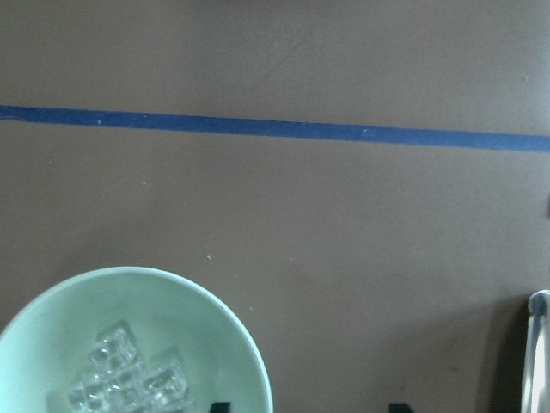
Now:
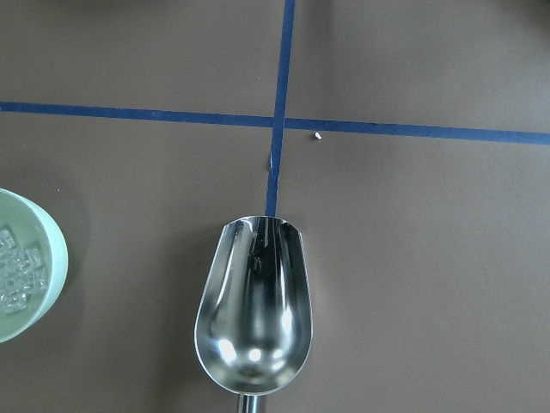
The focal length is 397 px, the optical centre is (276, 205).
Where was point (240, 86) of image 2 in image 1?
[497, 90]
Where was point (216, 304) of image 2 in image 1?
out of view
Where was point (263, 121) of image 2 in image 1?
[538, 143]
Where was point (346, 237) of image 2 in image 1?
out of view
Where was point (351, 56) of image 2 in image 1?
out of view
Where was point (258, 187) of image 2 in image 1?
[537, 244]
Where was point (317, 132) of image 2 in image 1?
out of view
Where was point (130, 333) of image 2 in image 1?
out of view
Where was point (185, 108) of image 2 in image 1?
[414, 124]
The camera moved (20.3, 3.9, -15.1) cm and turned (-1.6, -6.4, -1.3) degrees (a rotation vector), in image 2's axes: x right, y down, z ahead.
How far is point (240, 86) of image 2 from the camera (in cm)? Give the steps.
In image 1: (497, 90)
Lens distortion: small
Corrected for the turn = (497, 90) rotated by (1.6, 6.4, 1.3) degrees = (565, 75)
Shift in x = 565 - 240 = 325 px
Pixels from centre = 565 - 276 = 289 px
Depth = (focal length * move right - pixels from centre * move ahead) / shift = (397 * 20.3 - 289 * (-15.1)) / 325 = (8059.1 - (-4363.9)) / 325 = 12423 / 325 = 38.2 cm
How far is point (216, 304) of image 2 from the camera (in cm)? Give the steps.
In image 1: out of view, so can't triangulate
Depth by eye ≈ 34.3 cm
